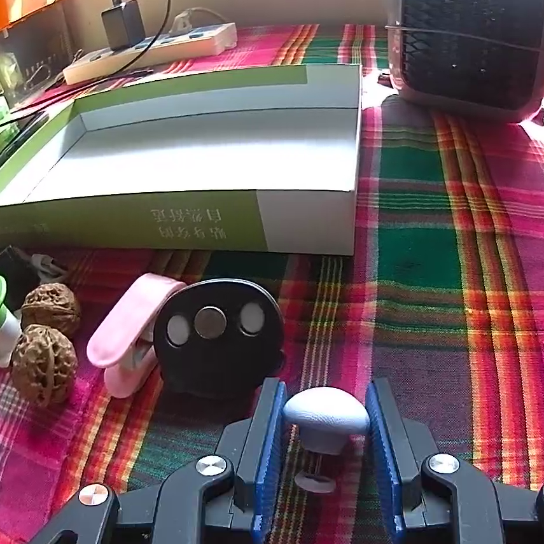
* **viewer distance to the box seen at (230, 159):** 22.6 cm.
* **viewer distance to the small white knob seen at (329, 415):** 10.4 cm.
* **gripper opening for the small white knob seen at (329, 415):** 2.0 cm.
